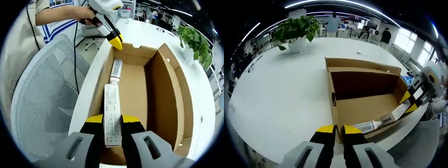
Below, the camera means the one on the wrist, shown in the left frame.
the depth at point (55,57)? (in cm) Maybe 16.0 cm.
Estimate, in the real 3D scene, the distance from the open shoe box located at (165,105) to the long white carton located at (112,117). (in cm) Around 12.6 cm.
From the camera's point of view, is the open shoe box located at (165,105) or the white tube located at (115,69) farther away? The farther one is the white tube.
